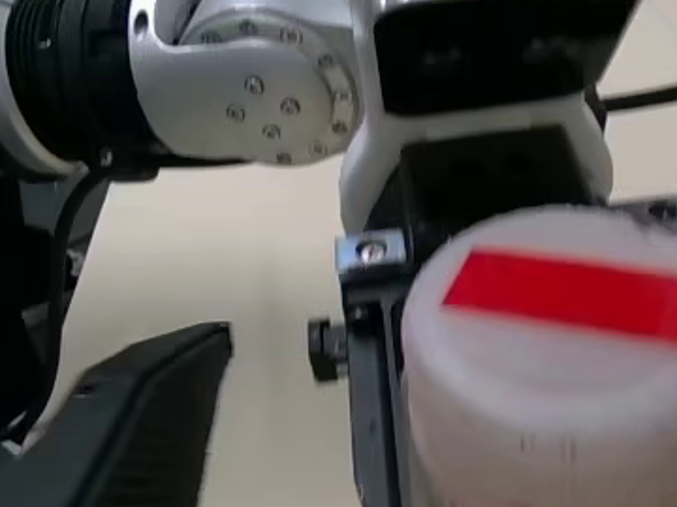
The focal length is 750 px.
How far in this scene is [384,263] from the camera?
13.7cm

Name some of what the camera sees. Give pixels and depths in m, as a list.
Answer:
- white cap (566, 342): 0.085 m

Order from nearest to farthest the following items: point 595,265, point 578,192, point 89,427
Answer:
point 89,427 → point 595,265 → point 578,192

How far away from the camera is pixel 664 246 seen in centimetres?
9.4

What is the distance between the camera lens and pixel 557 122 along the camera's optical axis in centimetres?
14.0

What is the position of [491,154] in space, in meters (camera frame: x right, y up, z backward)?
(0.029, 0.019, -0.140)

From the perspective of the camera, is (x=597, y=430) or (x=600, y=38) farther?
(x=600, y=38)

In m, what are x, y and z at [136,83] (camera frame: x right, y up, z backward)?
(-0.057, 0.048, -0.217)

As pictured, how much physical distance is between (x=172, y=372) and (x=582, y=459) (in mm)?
46

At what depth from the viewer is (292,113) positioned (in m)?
0.217

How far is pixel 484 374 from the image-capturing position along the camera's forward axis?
0.084 m

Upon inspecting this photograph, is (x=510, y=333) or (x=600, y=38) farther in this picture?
(x=600, y=38)

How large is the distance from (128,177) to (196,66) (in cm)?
6.1

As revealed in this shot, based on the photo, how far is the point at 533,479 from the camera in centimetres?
8.1

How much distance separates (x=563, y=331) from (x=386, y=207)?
0.074 metres

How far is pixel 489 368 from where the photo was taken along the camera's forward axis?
0.275 feet

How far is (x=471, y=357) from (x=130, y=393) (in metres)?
0.037

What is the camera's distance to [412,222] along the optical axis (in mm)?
139
